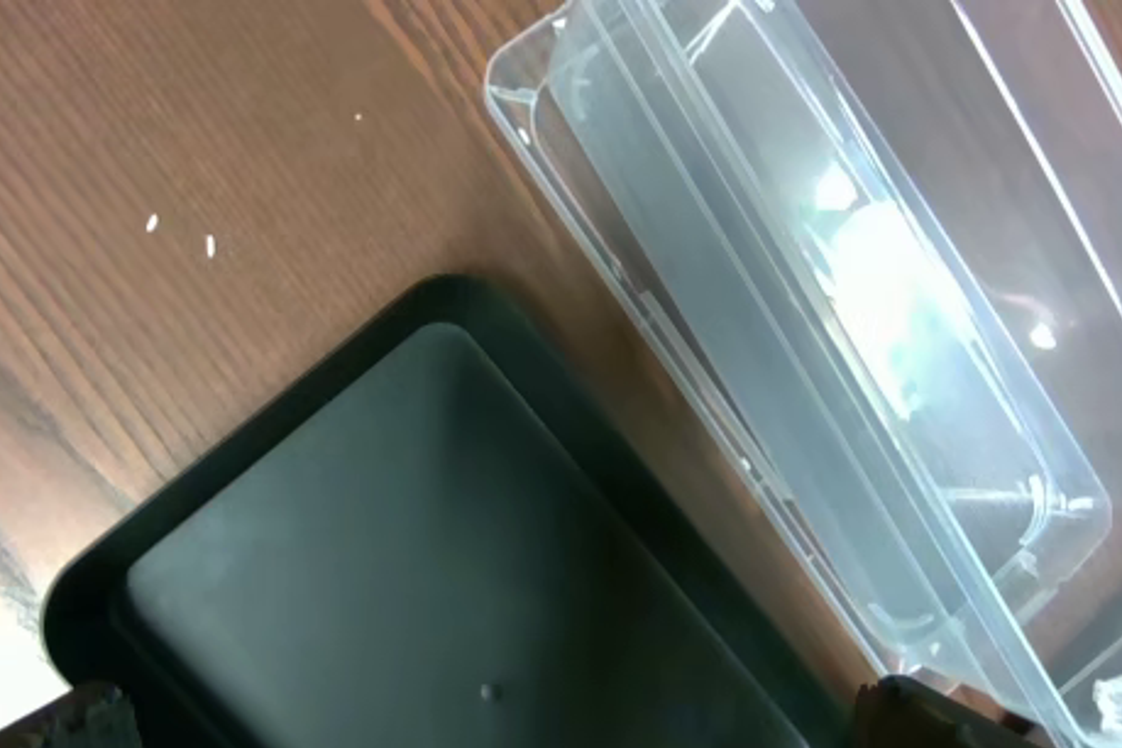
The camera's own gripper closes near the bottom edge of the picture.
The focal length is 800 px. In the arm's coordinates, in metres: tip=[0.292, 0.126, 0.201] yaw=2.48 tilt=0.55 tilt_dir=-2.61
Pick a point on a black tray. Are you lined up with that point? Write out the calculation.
Black tray: at (436, 563)
Going straight down, the gripper lands at: (363, 560)
Gap right in the image ≈ 0.028 m
Gap up in the image ≈ -0.001 m
Image right, in the arm's axes = (cos(yaw), sin(yaw)) = (cos(2.48), sin(2.48)) = (-0.789, 0.614)
Image up, in the arm's axes = (-sin(yaw), cos(yaw)) = (-0.614, -0.789)
Move = gap right · image right + gap up · image up = 0.028 · (-0.789, 0.614) + (-0.001) · (-0.614, -0.789) = (-0.021, 0.018) m
Target = tip + move = (0.292, 0.126) + (-0.021, 0.018) = (0.271, 0.144) m
Length of the move = √((-0.021)² + 0.018²) = 0.028 m
Lined up (within 0.02 m)? 0.028 ≥ 0.02, so no
